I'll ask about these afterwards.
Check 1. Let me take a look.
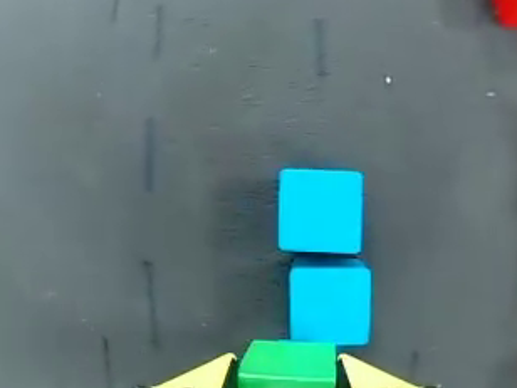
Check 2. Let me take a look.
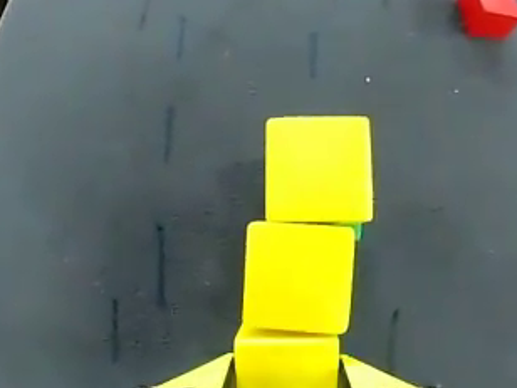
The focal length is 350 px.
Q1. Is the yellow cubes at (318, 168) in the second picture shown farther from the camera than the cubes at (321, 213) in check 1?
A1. No.

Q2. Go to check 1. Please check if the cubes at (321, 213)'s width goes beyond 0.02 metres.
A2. Yes.

